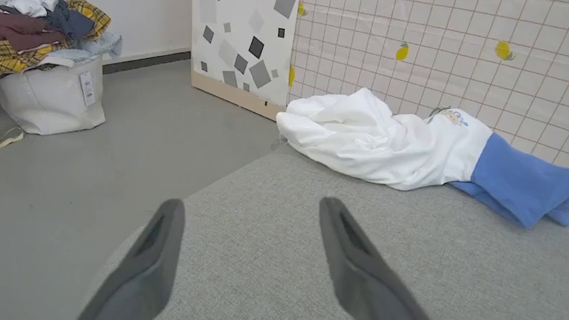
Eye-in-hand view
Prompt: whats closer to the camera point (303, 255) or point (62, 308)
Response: Point (303, 255)

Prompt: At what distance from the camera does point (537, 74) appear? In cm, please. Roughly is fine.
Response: 88 cm

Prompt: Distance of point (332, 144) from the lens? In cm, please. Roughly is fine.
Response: 40 cm

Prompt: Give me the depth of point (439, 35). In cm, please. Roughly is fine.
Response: 97 cm

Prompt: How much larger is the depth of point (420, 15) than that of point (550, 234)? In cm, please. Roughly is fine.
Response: 65 cm

